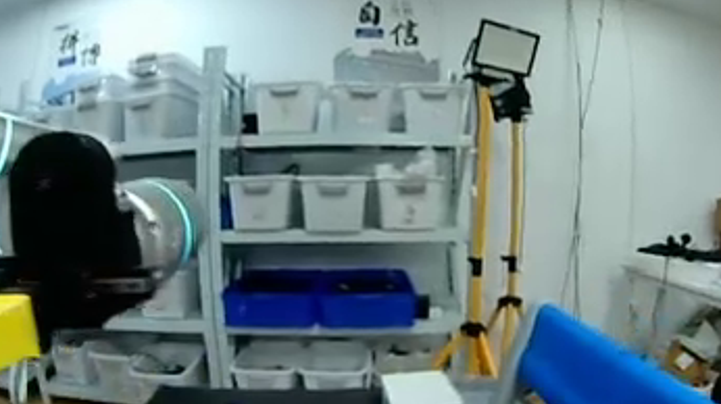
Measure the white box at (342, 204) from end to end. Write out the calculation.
Real span ≈ 25.6 cm
Endpoints: (303, 204), (365, 204)
Span in pixels = 365 - 303 = 62 px
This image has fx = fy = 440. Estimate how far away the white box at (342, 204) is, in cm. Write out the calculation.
Depth = focal length × real span / span in pixels = 440 × 25.6 / 62 = 181.7 cm
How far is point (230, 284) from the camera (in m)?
2.05
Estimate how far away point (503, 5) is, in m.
2.32
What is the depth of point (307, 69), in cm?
224.2
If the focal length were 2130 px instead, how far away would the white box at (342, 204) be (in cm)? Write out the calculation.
Depth = focal length × real span / span in pixels = 2130 × 25.6 / 62 = 879.5 cm
